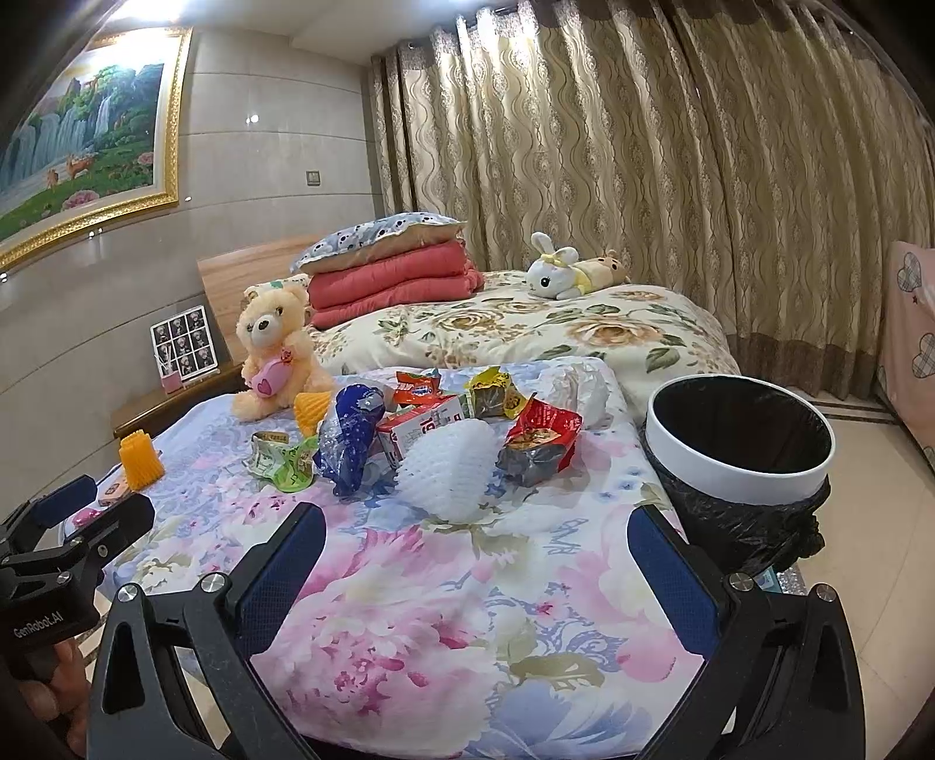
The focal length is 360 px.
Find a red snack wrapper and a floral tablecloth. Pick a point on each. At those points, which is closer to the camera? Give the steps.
Red snack wrapper: at (540, 443), depth ≈ 28.3 cm
Floral tablecloth: at (444, 632), depth ≈ 17.1 cm
Comparison: 17.1 < 28.3
Closer: floral tablecloth
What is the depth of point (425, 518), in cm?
26.6
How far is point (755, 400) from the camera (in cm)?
31.8
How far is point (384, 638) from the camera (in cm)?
16.9
